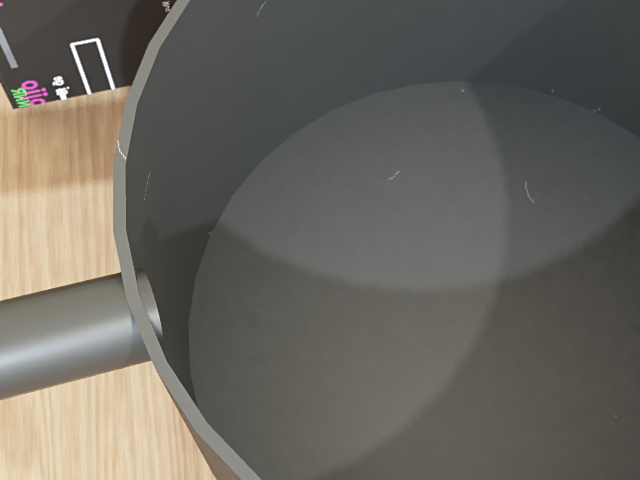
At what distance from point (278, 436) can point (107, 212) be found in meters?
0.101

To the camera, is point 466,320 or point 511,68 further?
point 511,68

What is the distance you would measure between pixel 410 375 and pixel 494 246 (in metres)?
0.054

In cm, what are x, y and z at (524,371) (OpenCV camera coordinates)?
(6.6, 4.2, 36.0)

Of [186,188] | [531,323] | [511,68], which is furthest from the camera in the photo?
[511,68]

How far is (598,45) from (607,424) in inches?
4.86

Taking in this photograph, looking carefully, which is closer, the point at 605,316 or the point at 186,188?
the point at 186,188

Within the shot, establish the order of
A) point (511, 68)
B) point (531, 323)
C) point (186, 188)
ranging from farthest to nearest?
point (511, 68), point (531, 323), point (186, 188)

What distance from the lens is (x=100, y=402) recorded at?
0.361m

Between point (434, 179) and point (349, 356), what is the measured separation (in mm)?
71

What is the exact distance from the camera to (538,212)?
1.257 feet

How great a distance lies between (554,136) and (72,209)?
17.1 centimetres

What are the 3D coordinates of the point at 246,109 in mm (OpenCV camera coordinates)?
(-23, -41, 355)

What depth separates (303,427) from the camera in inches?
13.89

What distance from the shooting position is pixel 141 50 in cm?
39.0

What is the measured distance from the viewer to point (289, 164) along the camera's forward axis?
391mm

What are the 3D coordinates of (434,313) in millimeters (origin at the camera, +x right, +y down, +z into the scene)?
(38, 24, 368)

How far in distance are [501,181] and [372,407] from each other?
93mm

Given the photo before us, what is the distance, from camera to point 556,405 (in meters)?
0.356

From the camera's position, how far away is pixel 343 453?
1.146ft

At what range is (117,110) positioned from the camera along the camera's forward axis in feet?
1.330

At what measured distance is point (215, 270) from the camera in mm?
375
